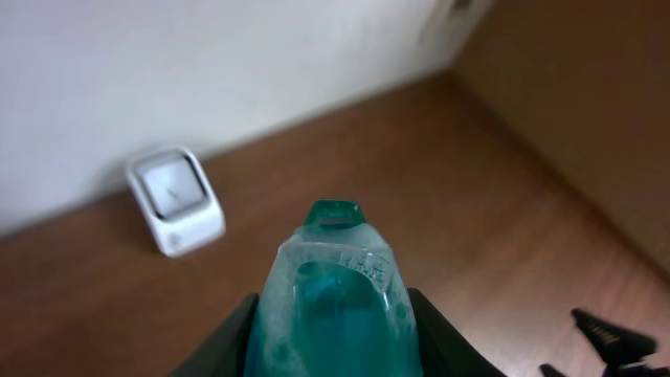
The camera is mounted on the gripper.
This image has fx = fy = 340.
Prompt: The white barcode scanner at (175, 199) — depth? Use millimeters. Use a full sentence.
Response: The image puts the white barcode scanner at (175, 199) at a depth of 442 millimeters.

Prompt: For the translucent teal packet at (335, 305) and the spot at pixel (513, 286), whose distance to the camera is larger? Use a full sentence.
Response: Ranking the translucent teal packet at (335, 305) and the spot at pixel (513, 286) by depth, the farther comes out as the spot at pixel (513, 286).

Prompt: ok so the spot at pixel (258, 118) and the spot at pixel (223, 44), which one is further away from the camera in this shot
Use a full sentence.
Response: Of the spot at pixel (258, 118) and the spot at pixel (223, 44), the one farther from the camera is the spot at pixel (258, 118).

